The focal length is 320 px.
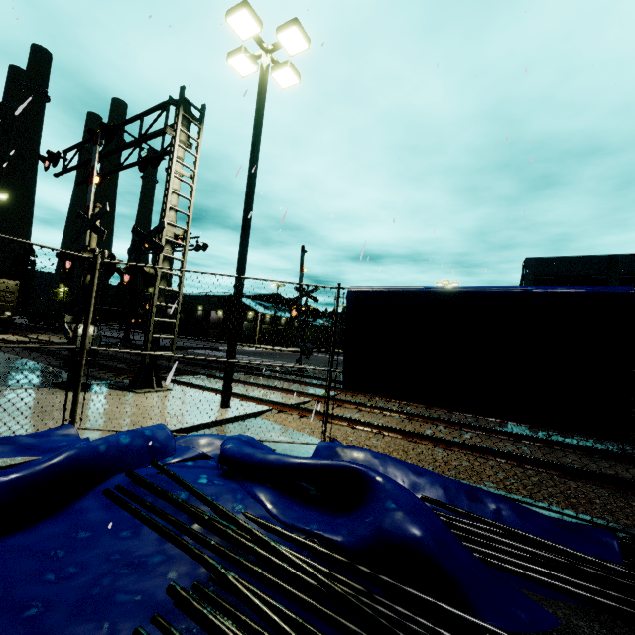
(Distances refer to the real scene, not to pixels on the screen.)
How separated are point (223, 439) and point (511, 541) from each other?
4.31 metres

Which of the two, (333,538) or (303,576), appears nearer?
(303,576)

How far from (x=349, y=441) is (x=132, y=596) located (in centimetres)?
483

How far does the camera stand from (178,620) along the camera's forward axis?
2254 millimetres

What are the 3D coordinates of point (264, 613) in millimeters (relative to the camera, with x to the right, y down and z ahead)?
(-365, 2039, 2186)

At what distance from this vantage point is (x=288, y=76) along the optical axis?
374 inches

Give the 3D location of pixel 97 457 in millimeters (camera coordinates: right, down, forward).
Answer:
(-2662, 1701, 3846)

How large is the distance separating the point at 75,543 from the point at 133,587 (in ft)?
2.82

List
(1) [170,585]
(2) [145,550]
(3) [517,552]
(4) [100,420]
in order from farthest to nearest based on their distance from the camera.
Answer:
(4) [100,420]
(3) [517,552]
(2) [145,550]
(1) [170,585]

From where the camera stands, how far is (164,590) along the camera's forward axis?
2.49m

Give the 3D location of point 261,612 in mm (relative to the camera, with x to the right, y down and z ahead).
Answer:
(-388, 2041, 2195)

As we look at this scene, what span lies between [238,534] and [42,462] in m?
2.20

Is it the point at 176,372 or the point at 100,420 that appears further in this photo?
the point at 176,372

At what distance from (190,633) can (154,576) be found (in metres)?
0.66

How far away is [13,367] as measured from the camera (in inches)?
481

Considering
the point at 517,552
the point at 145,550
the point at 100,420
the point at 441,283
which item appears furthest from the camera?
the point at 441,283

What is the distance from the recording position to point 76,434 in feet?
17.0

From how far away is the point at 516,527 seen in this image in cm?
379

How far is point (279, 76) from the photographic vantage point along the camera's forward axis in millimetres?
9531

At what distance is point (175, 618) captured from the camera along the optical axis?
2268 millimetres

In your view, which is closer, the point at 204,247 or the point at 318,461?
the point at 318,461

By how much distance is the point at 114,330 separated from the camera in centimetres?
5991

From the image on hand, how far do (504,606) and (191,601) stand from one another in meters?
2.36
